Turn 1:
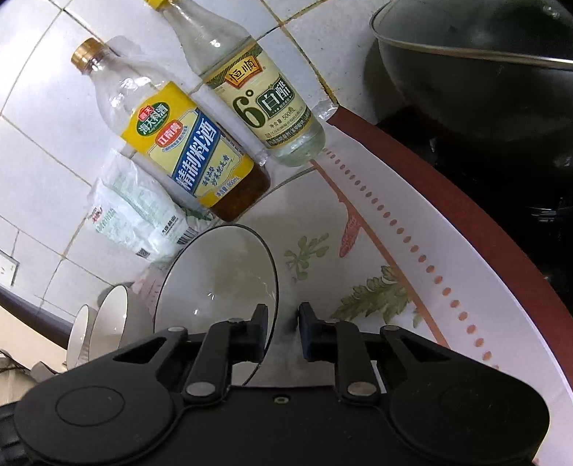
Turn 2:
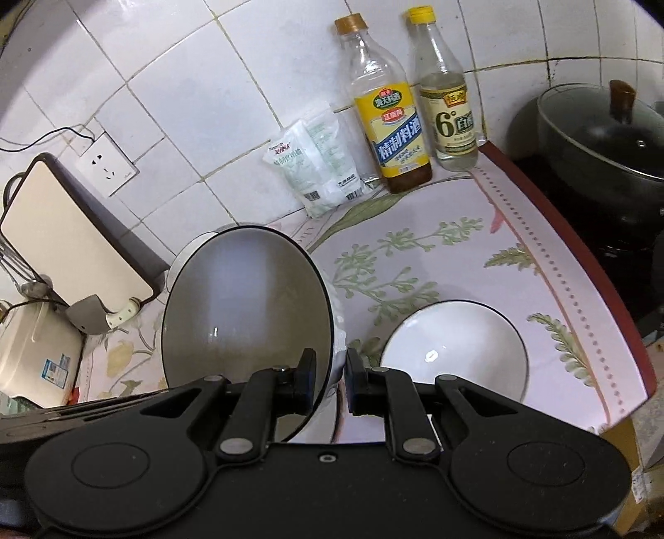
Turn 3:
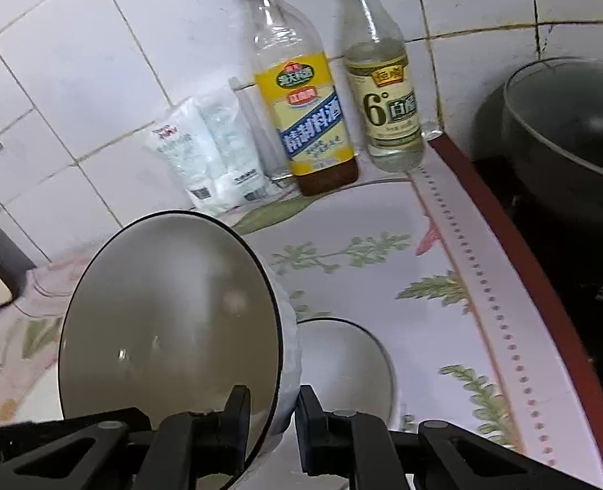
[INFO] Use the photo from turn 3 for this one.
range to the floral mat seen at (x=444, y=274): 0.354 meters
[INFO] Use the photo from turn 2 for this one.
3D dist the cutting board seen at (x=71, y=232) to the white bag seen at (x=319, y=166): 0.466 meters
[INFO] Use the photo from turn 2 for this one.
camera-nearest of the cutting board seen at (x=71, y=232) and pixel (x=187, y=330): pixel (x=187, y=330)
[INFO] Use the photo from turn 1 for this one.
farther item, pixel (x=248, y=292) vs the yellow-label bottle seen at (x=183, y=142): the yellow-label bottle seen at (x=183, y=142)
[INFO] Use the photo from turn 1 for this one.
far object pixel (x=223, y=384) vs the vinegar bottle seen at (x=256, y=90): the vinegar bottle seen at (x=256, y=90)
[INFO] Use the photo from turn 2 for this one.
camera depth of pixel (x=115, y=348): 0.514 meters
